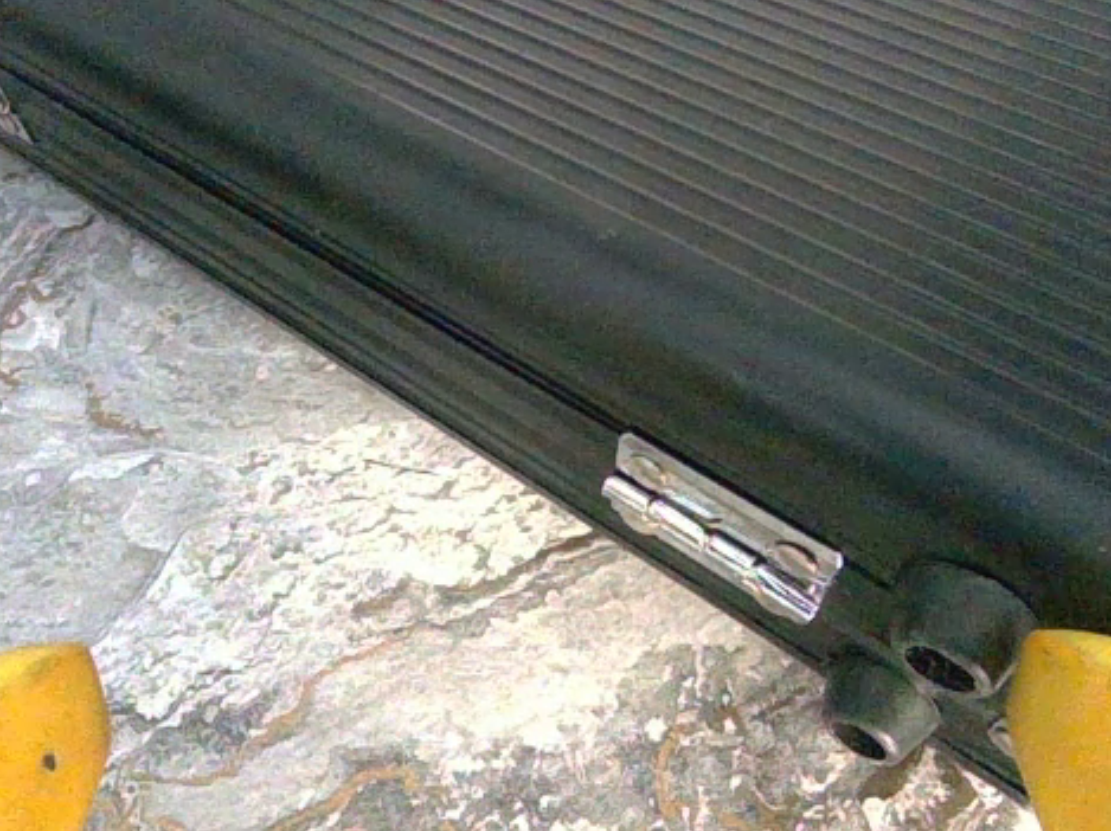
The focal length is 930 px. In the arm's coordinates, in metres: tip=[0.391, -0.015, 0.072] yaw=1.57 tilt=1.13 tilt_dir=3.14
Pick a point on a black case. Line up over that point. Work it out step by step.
Black case: pixel (737, 98)
Going straight down, the gripper lands at: (561, 809)
Offset right in the image: about 0.026 m
Offset up in the image: about 0.077 m
Image right, in the arm's axes = (cos(yaw), sin(yaw)) = (cos(1.57), sin(1.57)) = (0.001, 1.000)
Image up, in the arm's axes = (-sin(yaw), cos(yaw)) = (-1.000, 0.001)
Move = offset right * image right + offset up * image up = 0.026 * (0.001, 1.000) + 0.077 * (-1.000, 0.001) = (-0.077, 0.026) m
Goal = tip + move = (0.391, -0.015) + (-0.077, 0.026) = (0.314, 0.011) m
Distance to move = sqrt((-0.077)^2 + 0.026^2) = 0.081 m
Lined up to begin with (within 0.02 m)? 0.081 >= 0.02, so no
